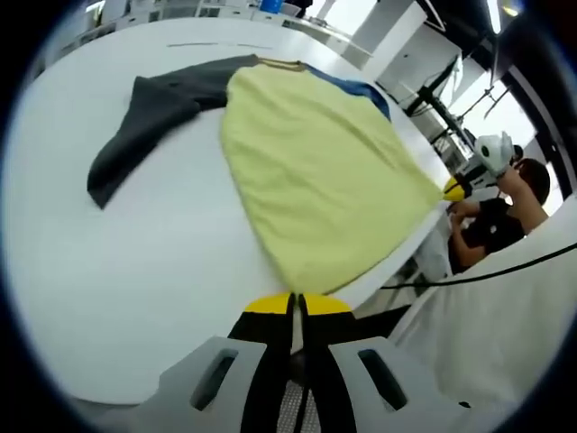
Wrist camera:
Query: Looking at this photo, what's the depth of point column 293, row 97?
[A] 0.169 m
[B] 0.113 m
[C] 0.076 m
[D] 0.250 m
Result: D
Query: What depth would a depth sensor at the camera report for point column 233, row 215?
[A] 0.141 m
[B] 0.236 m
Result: A
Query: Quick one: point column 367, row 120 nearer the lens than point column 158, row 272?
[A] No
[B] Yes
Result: A
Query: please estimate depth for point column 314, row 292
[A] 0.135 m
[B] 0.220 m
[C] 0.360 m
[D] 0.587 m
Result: A
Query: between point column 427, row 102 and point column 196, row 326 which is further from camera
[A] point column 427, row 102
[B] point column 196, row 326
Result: A
